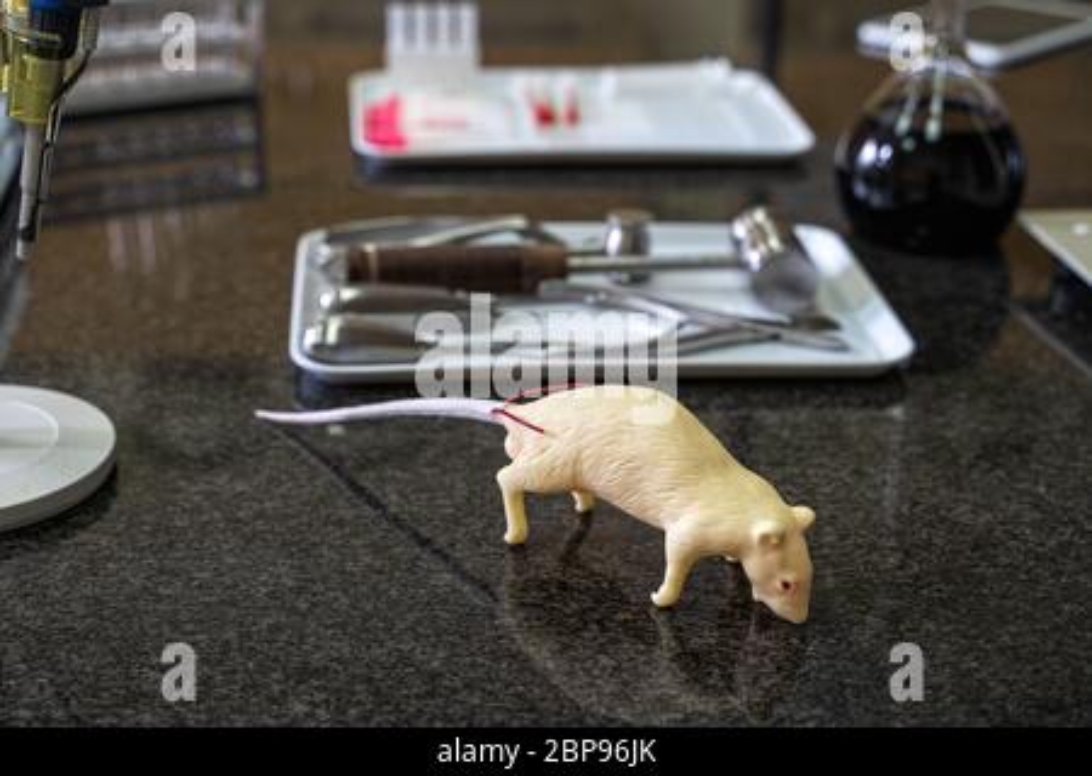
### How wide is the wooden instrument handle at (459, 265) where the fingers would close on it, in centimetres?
Roughly 2.2 cm.

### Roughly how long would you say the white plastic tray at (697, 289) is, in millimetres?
About 304 mm.

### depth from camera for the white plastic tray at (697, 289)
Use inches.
It's roughly 51.9 in from the lens.

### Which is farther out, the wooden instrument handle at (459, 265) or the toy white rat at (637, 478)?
I think the wooden instrument handle.

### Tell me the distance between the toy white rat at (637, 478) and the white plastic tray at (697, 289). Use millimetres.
Somewhere around 308 mm.

